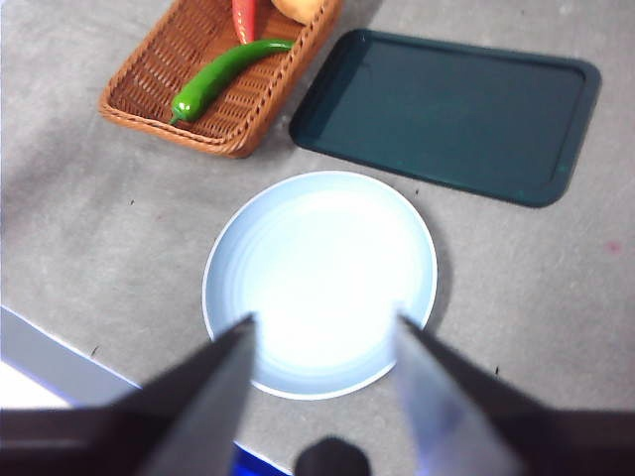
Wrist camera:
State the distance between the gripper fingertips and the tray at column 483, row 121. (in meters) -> approx. 0.355 meters
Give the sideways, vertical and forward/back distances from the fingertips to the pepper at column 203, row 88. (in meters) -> left: 0.129 meters, then up: 0.046 meters, then forward: 0.397 meters
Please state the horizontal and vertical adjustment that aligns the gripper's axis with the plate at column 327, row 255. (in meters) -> right: 0.002 meters, then down: 0.088 meters
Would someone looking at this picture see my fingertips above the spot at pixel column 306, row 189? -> no
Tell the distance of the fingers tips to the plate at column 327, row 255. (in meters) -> approx. 0.277 meters
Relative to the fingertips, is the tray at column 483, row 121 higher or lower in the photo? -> higher
